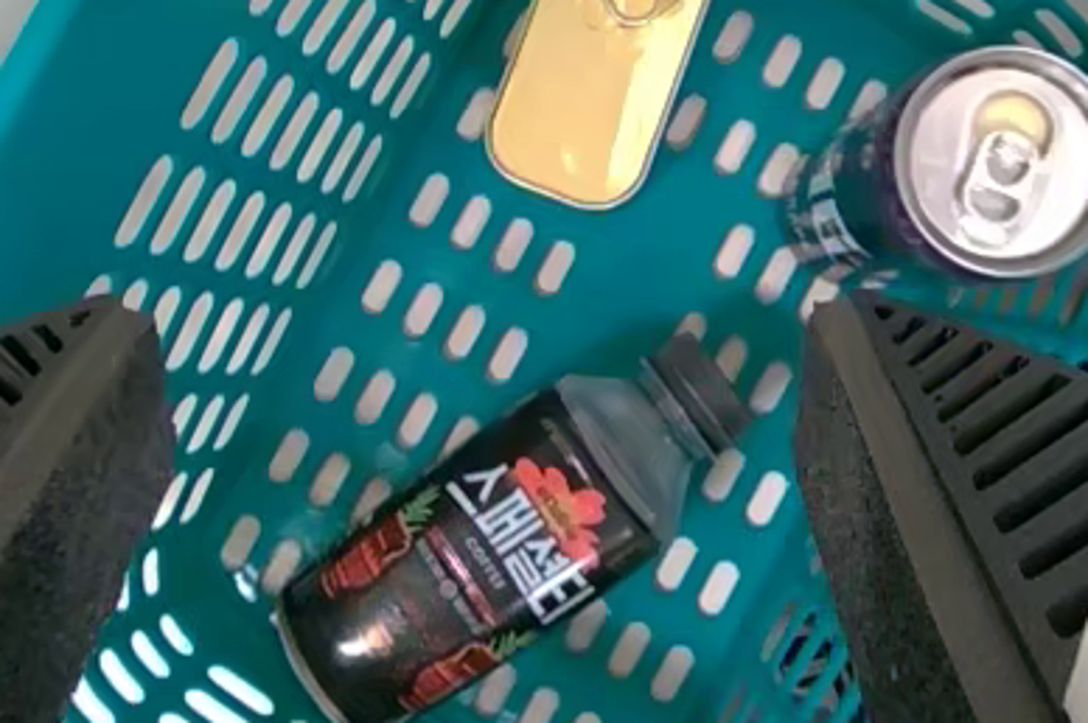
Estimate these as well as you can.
(1) how wide is the coffee bottle, more than 2.7 centimeters?
Solution: yep
(2) What is the longest dimension of the coffee bottle?
Solution: roughly 16.2 centimeters
(3) Which has more distance from the camera: the upright dark can or the coffee bottle?
Solution: the coffee bottle
(4) how far between the upright dark can near column 1005, row 166 and the flat gold tin near column 604, row 54
Solution: roughly 14.8 centimeters
